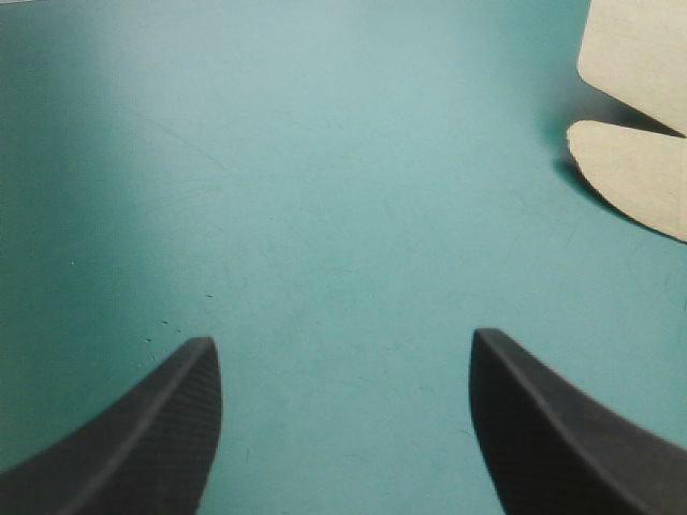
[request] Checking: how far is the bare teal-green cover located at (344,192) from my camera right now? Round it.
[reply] approximately 39 cm
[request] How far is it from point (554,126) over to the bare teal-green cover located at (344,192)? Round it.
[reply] approximately 21 cm
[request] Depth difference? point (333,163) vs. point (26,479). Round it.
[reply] approximately 34 cm
